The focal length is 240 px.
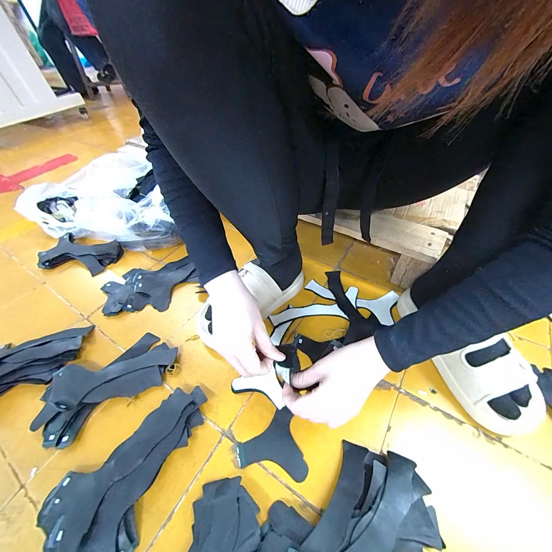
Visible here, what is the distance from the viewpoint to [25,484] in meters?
0.34

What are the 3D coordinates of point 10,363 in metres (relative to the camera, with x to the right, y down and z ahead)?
(-0.470, 0.155, 0.432)

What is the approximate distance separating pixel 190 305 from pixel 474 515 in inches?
21.43

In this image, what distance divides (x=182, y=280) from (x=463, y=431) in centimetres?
58.0

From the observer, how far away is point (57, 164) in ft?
3.70

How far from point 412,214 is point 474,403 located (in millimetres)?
363

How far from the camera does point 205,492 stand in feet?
1.04

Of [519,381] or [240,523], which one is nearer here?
[240,523]

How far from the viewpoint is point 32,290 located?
1.927 feet

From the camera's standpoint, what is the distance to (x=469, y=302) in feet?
0.83

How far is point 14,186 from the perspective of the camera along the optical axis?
1.03 meters

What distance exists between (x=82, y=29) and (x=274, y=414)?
2.20m

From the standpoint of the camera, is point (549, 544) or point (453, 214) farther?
point (453, 214)

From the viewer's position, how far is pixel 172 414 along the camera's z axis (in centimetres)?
37.4

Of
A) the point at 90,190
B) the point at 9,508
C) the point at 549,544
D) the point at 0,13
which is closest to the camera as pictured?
the point at 549,544

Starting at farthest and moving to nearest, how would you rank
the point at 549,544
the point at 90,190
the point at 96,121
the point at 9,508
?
the point at 96,121
the point at 90,190
the point at 9,508
the point at 549,544

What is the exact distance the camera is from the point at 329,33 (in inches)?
7.27

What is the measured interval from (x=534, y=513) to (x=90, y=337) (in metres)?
0.73

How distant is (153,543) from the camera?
29.5 cm

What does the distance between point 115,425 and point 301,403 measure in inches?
12.35

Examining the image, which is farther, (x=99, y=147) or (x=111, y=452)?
(x=99, y=147)

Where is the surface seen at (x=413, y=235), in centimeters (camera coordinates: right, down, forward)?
(27.0, -8.0, 48.1)

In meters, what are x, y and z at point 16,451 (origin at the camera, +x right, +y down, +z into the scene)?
(-0.391, 0.264, 0.369)
